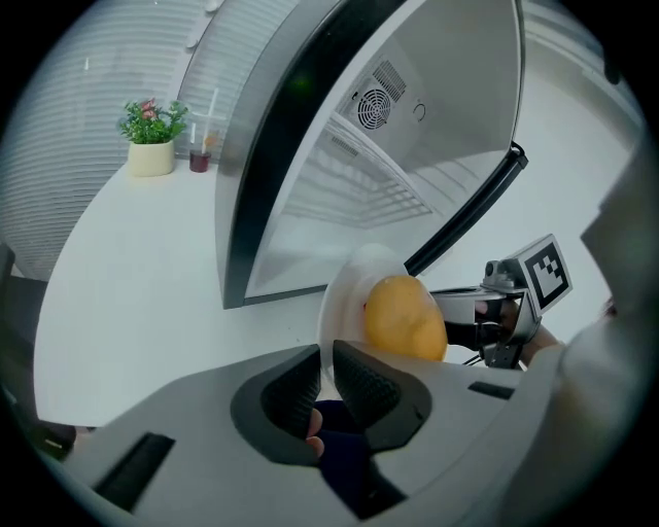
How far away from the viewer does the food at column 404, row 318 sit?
0.105 metres.
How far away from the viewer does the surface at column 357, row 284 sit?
0.130 metres.
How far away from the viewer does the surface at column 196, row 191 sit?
0.264 metres.
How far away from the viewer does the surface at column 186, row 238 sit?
0.193 metres.
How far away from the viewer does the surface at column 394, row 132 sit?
0.284 metres.
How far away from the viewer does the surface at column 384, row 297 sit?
0.114 metres.
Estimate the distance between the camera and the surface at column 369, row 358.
0.078 metres.
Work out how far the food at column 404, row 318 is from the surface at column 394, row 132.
0.404 metres.
